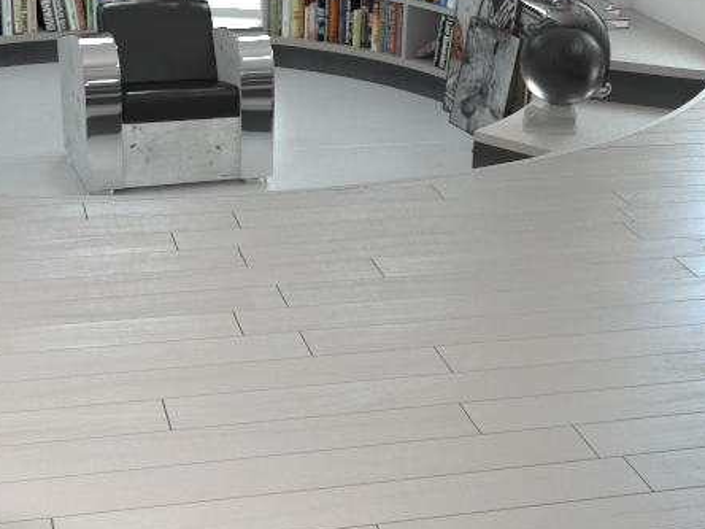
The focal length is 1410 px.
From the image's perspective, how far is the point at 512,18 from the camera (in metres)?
6.76

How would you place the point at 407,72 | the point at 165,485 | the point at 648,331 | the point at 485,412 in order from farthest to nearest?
the point at 407,72
the point at 648,331
the point at 485,412
the point at 165,485

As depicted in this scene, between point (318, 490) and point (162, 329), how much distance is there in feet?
2.44

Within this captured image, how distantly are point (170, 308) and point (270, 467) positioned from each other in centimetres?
74

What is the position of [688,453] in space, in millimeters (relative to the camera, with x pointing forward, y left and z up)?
(2714, -641, -359)

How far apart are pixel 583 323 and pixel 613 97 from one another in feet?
8.65

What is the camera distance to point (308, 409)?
9.26ft

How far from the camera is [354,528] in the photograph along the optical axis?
2.43m

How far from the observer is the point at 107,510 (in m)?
2.45

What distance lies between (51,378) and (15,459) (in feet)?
1.07

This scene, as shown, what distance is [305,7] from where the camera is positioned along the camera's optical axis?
8.00 meters

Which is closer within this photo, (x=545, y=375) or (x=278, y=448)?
(x=278, y=448)

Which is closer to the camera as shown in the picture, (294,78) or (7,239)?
(7,239)

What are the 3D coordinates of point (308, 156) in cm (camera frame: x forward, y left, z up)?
(659, 21, 51)

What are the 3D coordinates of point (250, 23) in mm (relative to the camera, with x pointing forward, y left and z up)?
(8400, 617, 1452)

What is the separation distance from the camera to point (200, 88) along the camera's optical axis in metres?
5.98

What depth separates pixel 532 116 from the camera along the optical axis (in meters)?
5.25

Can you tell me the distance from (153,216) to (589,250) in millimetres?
1167

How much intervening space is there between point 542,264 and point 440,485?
1.13 meters

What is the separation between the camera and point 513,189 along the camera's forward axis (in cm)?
412

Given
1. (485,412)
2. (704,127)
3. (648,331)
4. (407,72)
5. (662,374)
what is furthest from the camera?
(407,72)

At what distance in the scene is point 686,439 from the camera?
2.77 meters

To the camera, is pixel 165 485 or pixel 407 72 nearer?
pixel 165 485
